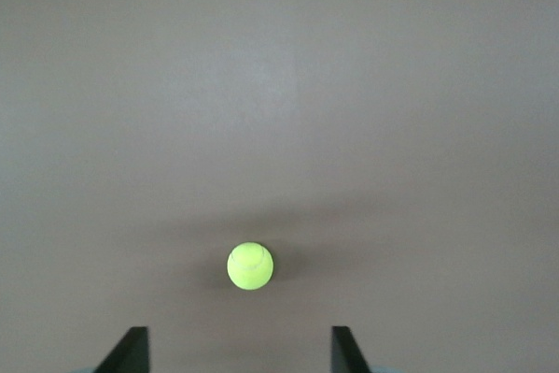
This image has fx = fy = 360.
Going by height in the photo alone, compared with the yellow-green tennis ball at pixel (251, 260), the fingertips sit lower.
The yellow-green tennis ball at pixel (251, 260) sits 32.8 cm from the gripper's fingertips.
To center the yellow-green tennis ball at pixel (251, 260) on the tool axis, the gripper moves 0.6 cm left and 4.6 cm down.
